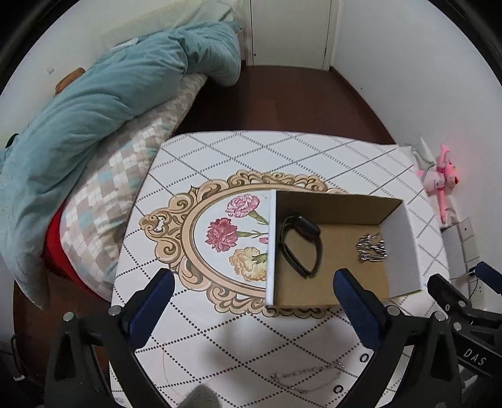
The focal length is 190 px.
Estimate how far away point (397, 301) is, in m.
0.193
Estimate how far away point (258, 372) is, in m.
0.167
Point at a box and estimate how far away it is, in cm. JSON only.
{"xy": [344, 217], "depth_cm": 23.6}
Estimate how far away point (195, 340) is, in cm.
18.7
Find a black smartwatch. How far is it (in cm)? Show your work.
Position in the image: (298, 222)
Edges: (297, 272), (303, 216)
Size in the image = √((303 − 297)² + (272 − 216)²) = 56 px
True size ≈ 6.8 cm
Depth = focal length × true size ÷ size in the image = 190 × 6.8 ÷ 56 = 23.1 cm
